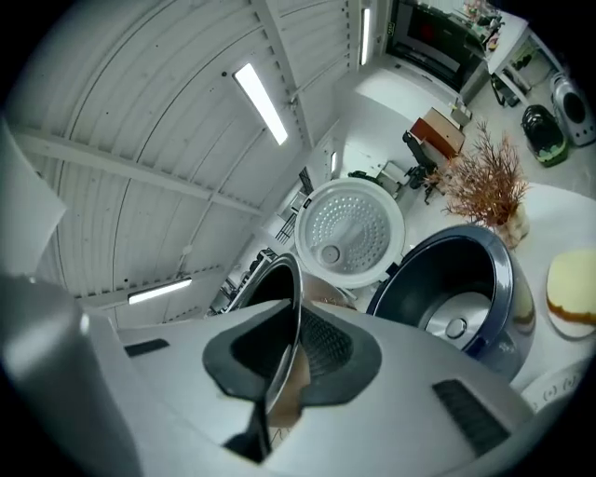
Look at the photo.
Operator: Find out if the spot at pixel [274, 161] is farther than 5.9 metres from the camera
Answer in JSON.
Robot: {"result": false}
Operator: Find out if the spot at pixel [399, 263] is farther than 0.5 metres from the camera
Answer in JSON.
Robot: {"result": false}
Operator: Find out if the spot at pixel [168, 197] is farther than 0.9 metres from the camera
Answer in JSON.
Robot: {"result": true}
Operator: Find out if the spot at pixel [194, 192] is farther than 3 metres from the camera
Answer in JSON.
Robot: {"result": false}
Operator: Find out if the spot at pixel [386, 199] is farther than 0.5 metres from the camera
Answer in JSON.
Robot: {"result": false}
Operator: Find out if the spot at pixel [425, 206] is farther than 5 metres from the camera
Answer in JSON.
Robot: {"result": false}
